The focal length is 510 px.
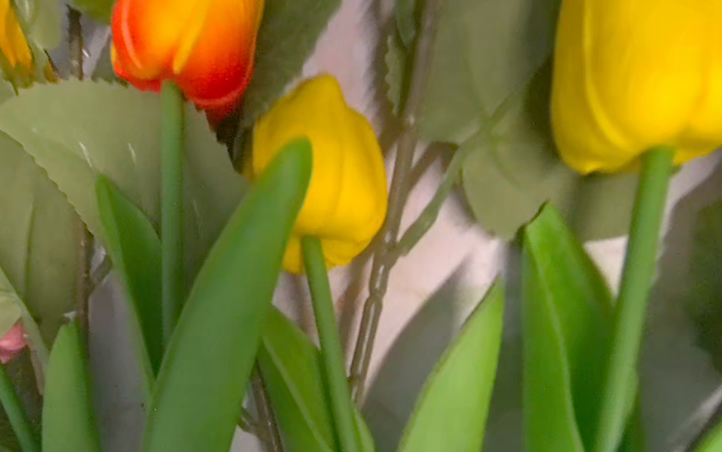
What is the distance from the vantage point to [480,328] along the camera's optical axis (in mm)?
109

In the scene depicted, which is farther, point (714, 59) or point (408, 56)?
point (408, 56)

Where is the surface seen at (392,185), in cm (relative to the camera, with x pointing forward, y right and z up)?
(12.8, 0.6, 0.8)

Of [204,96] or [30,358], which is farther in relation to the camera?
[30,358]

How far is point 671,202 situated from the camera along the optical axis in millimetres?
121

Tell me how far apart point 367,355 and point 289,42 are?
0.069m

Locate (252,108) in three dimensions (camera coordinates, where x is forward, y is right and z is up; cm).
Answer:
(11.8, -2.5, 2.4)

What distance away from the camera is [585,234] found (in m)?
0.120

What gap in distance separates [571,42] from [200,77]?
2.75 inches

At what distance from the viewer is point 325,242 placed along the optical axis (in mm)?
119

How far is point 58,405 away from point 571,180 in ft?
0.427

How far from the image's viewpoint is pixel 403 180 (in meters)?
0.127

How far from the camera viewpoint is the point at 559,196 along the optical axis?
121 millimetres

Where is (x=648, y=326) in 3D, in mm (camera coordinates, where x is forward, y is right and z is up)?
(114, 57, -21)

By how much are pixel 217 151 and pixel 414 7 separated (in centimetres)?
5.6

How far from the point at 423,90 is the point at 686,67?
0.046 metres

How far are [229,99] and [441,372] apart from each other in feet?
0.234

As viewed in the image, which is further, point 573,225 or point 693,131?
point 573,225

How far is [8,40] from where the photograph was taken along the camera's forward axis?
0.457ft

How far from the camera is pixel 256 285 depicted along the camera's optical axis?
0.092m

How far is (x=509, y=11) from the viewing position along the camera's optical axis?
4.96 inches
